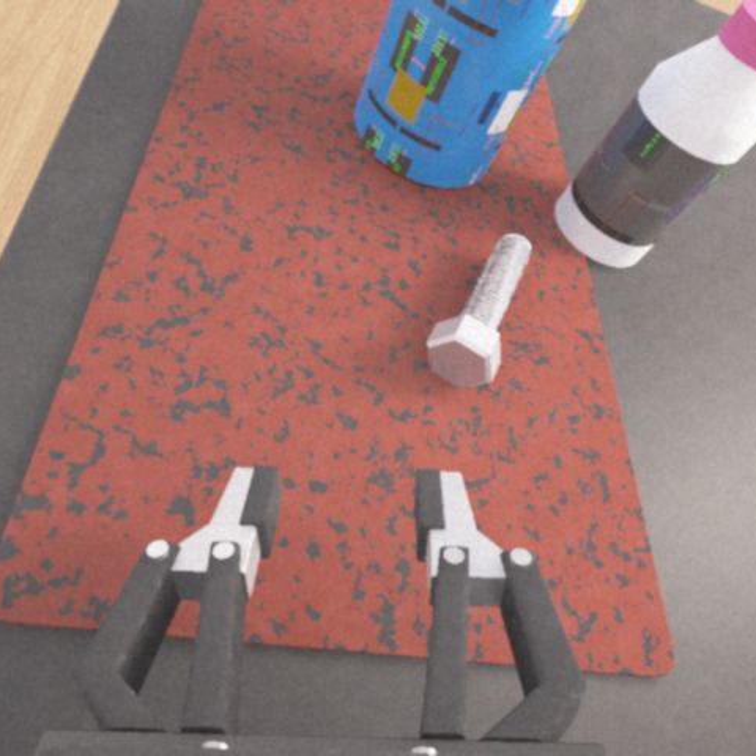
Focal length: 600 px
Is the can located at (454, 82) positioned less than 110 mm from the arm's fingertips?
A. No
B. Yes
A
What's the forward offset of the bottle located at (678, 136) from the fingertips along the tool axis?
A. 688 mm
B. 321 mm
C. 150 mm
C
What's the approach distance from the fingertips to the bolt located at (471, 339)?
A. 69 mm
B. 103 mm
A
